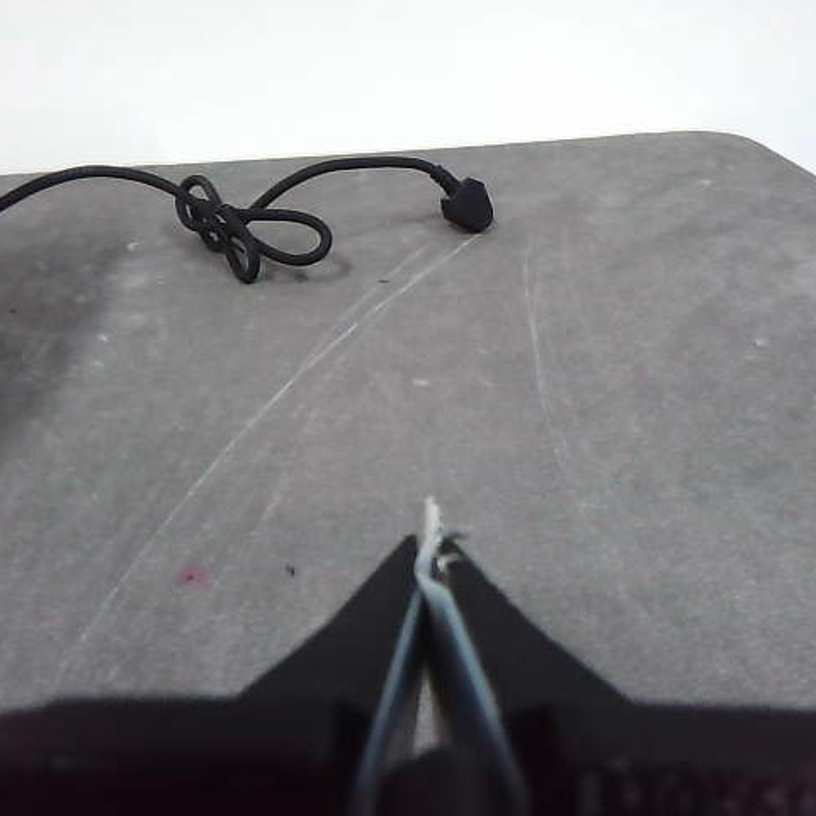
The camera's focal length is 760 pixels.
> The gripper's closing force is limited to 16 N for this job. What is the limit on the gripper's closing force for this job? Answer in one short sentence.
The closing force is limited to 16 N.
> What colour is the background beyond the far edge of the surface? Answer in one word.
White
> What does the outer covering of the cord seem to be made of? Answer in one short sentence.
It seems to be made of rubber or flexible plastic.
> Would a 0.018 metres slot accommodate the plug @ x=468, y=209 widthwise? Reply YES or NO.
NO
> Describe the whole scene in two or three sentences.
A black cable with a loose knot in it lies near the far edge of a grey, scuffed surface, ending in a plug-like connector. In the foreground, the dark jaws of a gripper come together at a point, with pale strips along their inner edges. The background beyond the surface is plain white.
